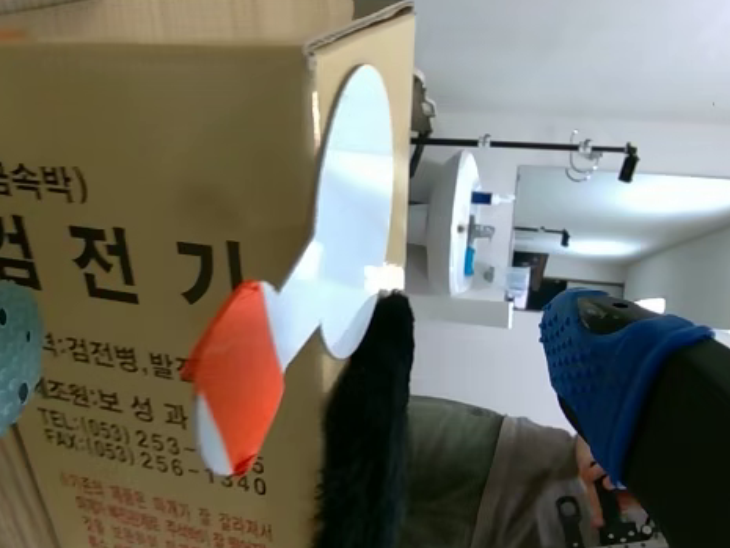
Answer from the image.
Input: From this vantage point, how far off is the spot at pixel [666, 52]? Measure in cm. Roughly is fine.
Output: 188 centimeters.
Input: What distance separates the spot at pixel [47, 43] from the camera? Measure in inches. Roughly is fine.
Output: Looks like 5 inches.
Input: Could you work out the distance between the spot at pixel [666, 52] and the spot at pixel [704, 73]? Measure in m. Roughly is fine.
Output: Approximately 0.18 meters.
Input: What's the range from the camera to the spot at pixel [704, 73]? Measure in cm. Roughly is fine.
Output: 196 centimeters, roughly.
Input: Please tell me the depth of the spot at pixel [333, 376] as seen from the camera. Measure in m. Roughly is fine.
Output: It's about 0.15 meters away.
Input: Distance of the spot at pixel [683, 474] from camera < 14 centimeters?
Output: yep
